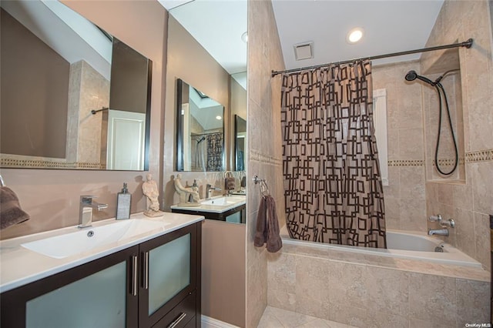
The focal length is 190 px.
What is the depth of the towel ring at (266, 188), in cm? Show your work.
Edge pixels: (262, 178), (267, 196)
Real span ≈ 14.5 cm
Span in the image = √((267 − 262)² + (196 − 178)²) = 19 px
Distance = focal length × real span / span in the image = 190 × 14.5 / 19 = 145.0 cm
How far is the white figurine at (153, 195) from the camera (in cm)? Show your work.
Edge pixels: (147, 174), (154, 217)
Real span ≈ 28.6 cm
Span in the image = √((154 − 147)² + (217 − 174)²) = 44 px
Distance = focal length × real span / span in the image = 190 × 28.6 / 44 = 123.5 cm
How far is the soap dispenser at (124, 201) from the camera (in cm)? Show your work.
Edge pixels: (124, 182), (122, 219)
Real span ≈ 21.6 cm
Span in the image = √((124 − 122)² + (219 − 182)²) = 37 px
Distance = focal length × real span / span in the image = 190 × 21.6 / 37 = 110.9 cm
